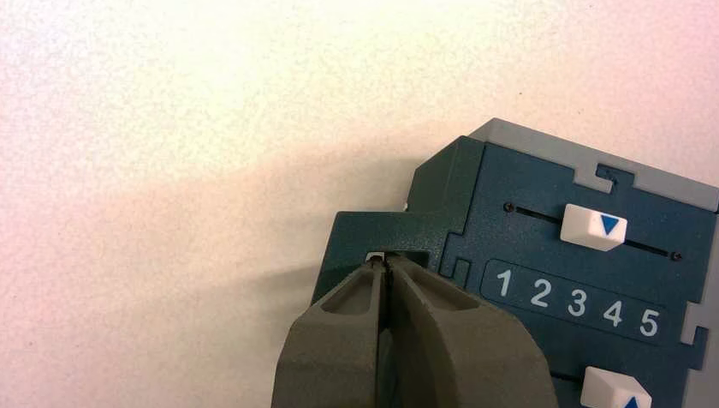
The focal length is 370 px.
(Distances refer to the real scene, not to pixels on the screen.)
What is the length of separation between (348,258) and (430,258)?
0.030 metres

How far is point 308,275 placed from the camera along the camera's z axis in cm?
21.7

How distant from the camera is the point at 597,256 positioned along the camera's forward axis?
0.470 feet

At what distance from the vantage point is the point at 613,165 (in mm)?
148

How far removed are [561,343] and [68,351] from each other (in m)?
0.246

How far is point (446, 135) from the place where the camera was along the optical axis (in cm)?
23.1

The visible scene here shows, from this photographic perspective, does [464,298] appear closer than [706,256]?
Yes

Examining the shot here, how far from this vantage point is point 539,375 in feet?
0.228

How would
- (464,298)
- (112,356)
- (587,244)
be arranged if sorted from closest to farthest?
(464,298) < (587,244) < (112,356)

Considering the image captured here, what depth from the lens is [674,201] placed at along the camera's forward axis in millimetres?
149

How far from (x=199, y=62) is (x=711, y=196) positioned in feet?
0.860

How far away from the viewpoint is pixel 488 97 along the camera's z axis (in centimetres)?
23.6

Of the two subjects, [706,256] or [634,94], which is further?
[634,94]

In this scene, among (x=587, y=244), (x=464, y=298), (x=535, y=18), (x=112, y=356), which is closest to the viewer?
(x=464, y=298)

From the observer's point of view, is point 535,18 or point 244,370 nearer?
point 244,370

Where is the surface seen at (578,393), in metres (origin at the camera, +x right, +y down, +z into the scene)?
(0.083, 0.071, 0.138)

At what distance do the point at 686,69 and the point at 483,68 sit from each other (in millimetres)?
144

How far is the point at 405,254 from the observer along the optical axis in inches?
5.48

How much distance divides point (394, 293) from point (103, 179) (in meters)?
0.186

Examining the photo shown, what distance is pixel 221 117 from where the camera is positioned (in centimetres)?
21.9

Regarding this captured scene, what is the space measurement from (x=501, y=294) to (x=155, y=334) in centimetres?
18.5

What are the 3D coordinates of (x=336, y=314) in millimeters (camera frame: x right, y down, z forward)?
(-5, 26, 88)

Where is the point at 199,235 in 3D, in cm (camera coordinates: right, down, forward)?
(-9.2, 1.8, 21.2)
